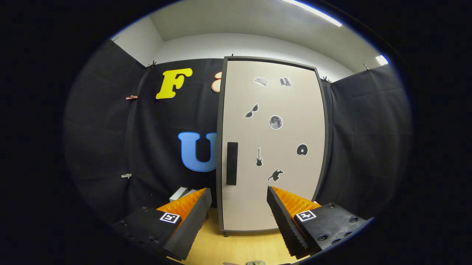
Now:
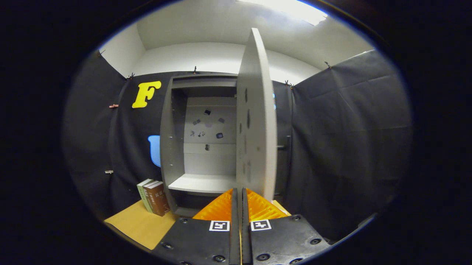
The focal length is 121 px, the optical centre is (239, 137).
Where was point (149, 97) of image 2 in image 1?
[177, 86]
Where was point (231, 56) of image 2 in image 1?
[264, 48]
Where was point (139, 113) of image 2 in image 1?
[166, 106]
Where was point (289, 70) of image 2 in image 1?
[321, 66]
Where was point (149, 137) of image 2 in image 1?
[180, 134]
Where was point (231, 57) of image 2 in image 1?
[264, 48]
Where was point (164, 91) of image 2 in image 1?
[196, 80]
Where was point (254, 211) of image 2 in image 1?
on the gripper
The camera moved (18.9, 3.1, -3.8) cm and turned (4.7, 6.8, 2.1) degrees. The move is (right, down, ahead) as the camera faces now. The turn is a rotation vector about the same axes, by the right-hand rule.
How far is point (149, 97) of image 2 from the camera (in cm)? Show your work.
Same point in image 1: (177, 86)
Lens distortion: too large to triangulate
Depth ~ 72.2 cm
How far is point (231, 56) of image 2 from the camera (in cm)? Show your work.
Same point in image 1: (264, 48)
Lens distortion: too large to triangulate
Depth ~ 100.4 cm
